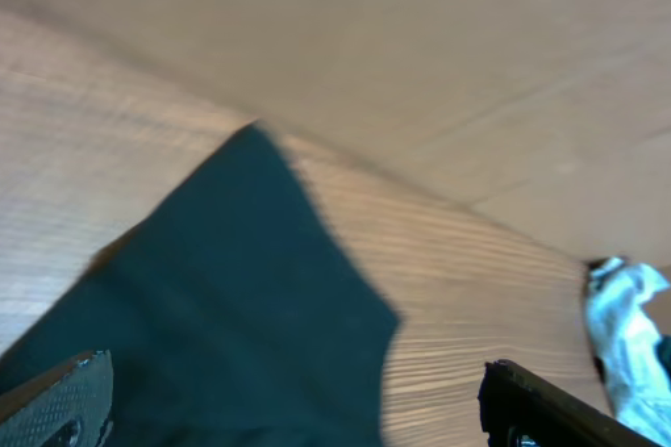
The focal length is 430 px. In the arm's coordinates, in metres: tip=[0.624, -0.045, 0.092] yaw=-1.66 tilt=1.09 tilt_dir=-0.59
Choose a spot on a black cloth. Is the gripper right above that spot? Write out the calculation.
Black cloth: pixel (233, 303)
Where the gripper would land: (122, 390)
Offset right in the image ≈ 0.047 m
Offset up in the image ≈ 0.041 m
Image right, in the arm's axes = (cos(yaw), sin(yaw)) = (cos(-1.66), sin(-1.66)) = (-0.089, -0.996)
Image up, in the arm's axes = (-sin(yaw), cos(yaw)) = (0.996, -0.089)
Move = offset right × image right + offset up × image up = 0.047 × (-0.089, -0.996) + 0.041 × (0.996, -0.089) = (0.037, -0.050) m
Goal = tip + move = (0.624, -0.045) + (0.037, -0.050) = (0.661, -0.095) m
Length of the move = √(0.037² + (-0.050)²) = 0.062 m
Lined up (within 0.02 m)? 0.062 ≥ 0.02, so no
